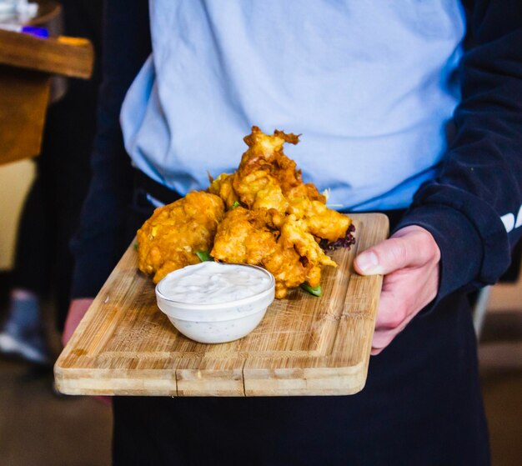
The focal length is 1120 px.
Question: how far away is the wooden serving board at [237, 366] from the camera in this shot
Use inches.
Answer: 31.5

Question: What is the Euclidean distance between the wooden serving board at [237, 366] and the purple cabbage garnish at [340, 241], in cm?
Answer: 19.3

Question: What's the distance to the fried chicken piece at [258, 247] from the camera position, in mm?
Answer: 885

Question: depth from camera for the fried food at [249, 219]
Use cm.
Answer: 89.1

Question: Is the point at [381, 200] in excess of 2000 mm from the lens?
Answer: No

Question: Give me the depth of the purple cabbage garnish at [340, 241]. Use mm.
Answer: 951

